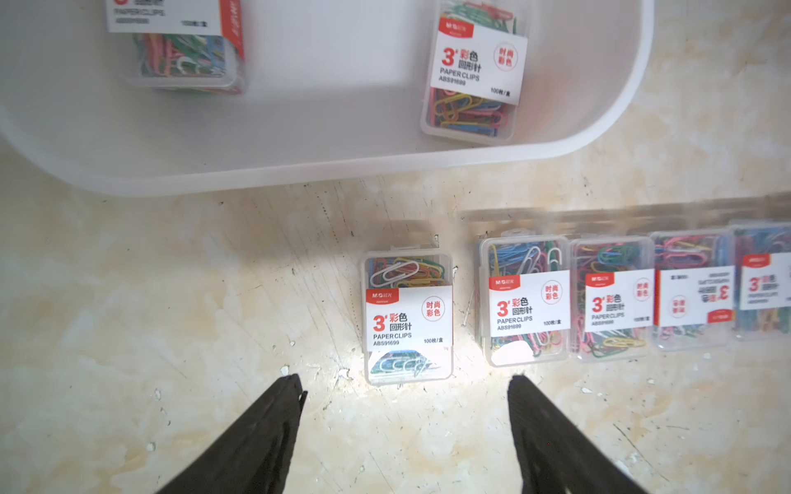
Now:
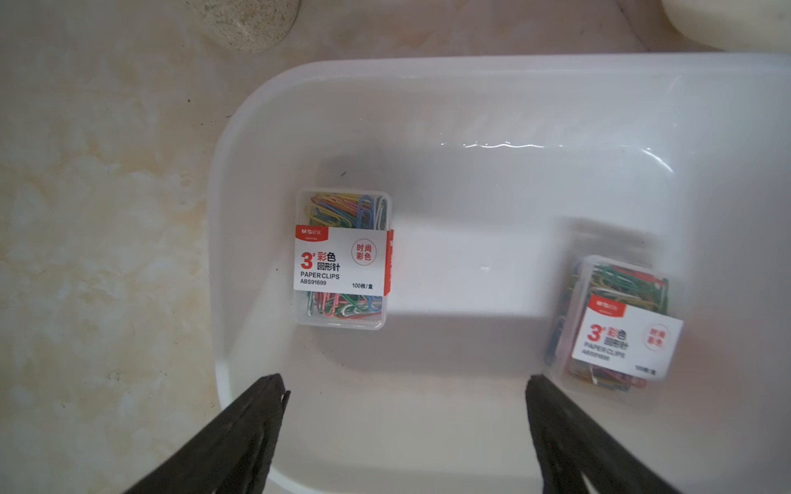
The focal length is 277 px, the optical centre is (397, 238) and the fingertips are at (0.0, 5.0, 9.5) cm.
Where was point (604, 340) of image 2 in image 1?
[458, 64]
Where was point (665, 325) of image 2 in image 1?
[513, 44]
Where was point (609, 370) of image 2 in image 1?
[470, 102]
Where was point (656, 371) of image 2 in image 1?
[510, 92]
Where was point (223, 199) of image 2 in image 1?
out of view
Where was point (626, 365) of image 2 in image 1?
[482, 88]
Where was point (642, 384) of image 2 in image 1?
[504, 120]
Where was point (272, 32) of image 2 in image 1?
out of view
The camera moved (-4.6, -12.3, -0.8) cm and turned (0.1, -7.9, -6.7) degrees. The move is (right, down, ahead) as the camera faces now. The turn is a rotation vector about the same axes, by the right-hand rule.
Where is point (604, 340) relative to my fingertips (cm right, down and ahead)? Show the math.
Match in image 1: (458, 64)
Lens distortion: small
Without the rotation = (458, 64) rotated by (-0.1, 7.9, 6.7) degrees = (521, 68)
Shift in y = 68 − 340 = -272 px
Pixels from centre = 68 − 238 = -170 px
Depth = (focal length × move down − pixels from centre × move ahead) ÷ shift = (277 × (-12.3) − (-170) × (-0.8)) ÷ (-272) = (-3407.1 − 136) ÷ (-272) = -3543.1 ÷ (-272) = 13.0 cm
Right of the camera ≈ 9.7 cm
Down from the camera ≈ 4.6 cm
From the fingertips = (right, down, depth) − fingertips = (9.7, 4.6, 13.0) − (0.0, 5.0, 9.5) = (9.7, -0.4, 3.5) cm
Would the fingertips close on that exact spot? no
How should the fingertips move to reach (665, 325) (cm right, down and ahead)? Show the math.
Match in image 1: (513, 44)
Lens distortion: small
Without the rotation = (513, 44) rotated by (-0.1, 7.9, 6.7) degrees = (585, 48)
Shift in y = 48 − 325 = -277 px
Pixels from centre = 48 − 238 = -190 px
Depth = (focal length × move down − pixels from centre × move ahead) ÷ shift = (277 × (-12.3) − (-190) × (-0.8)) ÷ (-277) = (-3407.1 − 152) ÷ (-277) = -3559.1 ÷ (-277) = 12.8 cm
Right of the camera ≈ 12.4 cm
Down from the camera ≈ 3.8 cm
From the fingertips = (right, down, depth) − fingertips = (12.4, 3.8, 12.8) − (0.0, 5.0, 9.5) = (12.4, -1.2, 3.3) cm
Would the fingertips close on that exact spot? no
